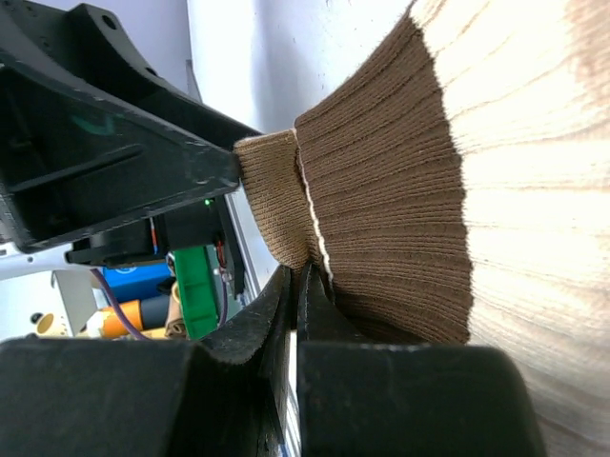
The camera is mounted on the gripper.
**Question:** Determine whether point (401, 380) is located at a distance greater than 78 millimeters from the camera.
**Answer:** no

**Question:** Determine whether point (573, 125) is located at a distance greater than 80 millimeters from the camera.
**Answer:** no

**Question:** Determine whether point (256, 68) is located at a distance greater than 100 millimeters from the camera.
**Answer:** yes

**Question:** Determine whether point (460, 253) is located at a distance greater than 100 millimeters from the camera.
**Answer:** no

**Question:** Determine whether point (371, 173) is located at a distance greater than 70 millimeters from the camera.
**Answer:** yes

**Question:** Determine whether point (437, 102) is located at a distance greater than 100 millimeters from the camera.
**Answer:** no

